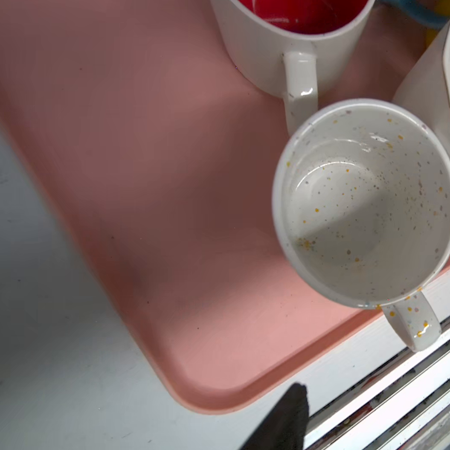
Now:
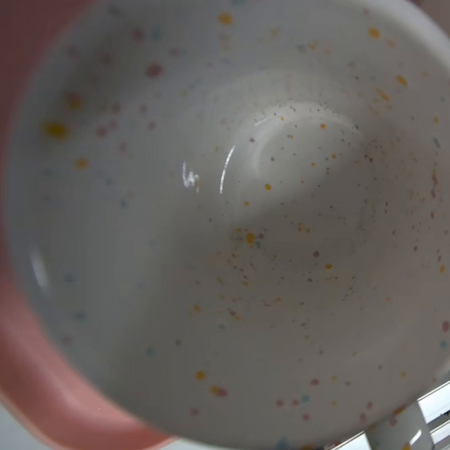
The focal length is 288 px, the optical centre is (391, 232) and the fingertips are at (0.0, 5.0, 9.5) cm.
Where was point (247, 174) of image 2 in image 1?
[304, 203]
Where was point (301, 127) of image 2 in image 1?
[334, 172]
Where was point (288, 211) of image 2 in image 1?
[329, 225]
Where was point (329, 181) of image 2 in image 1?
[353, 203]
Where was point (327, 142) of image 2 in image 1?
[351, 179]
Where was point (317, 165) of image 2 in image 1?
[345, 194]
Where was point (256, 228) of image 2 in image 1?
[311, 237]
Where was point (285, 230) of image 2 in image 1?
[329, 237]
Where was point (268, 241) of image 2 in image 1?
[318, 245]
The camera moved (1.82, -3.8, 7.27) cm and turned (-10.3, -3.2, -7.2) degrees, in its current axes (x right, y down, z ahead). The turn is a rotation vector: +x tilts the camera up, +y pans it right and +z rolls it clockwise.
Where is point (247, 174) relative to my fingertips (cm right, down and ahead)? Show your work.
Match in image 1: (304, 203)
Lens distortion: small
With the camera's turn undone = (304, 203) rotated by (10.3, 3.2, 7.2) degrees = (326, 140)
Shift in x = 326 - 247 = 79 px
Pixels from centre = 326 - 391 = -65 px
Depth = (focal length × move right - pixels from centre × move ahead) / shift = (288 × 1.82 - (-65) × 7.27) / 79 = (524.16 - (-472.55)) / 79 = 996.71 / 79 = 12.6 cm
Right of the camera = (x - centre x) × depth / focal length = (247 - 391) × 12.6 / 288 = -6.3 cm
Down from the camera = (y - centre y) × depth / focal length = (174 - 232) × 12.6 / 288 = -2.5 cm
From the fingertips = (right, down, depth) - fingertips = (-6.3, -2.5, 12.6) - (0.0, 5.0, 9.5) = (-6.3, -7.5, 3.1) cm
Is that point where the fingertips would close? no
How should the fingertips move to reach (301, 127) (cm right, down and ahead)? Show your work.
Match in image 1: (334, 172)
Lens distortion: small
With the camera's turn undone = (334, 172) rotated by (10.3, 3.2, 7.2) degrees = (359, 110)
Shift in x = 359 - 301 = 58 px
Pixels from centre = 359 - 391 = -32 px
Depth = (focal length × move right - pixels from centre × move ahead) / shift = (288 × 1.82 - (-32) × 7.27) / 58 = (524.16 - (-232.64)) / 58 = 756.8 / 58 = 13.0 cm
Right of the camera ≈ -4.1 cm
Down from the camera ≈ -4.5 cm
From the fingertips = (right, down, depth) - fingertips = (-4.1, -4.5, 13.0) - (0.0, 5.0, 9.5) = (-4.1, -9.5, 3.5) cm
Is that point where the fingertips would close? no
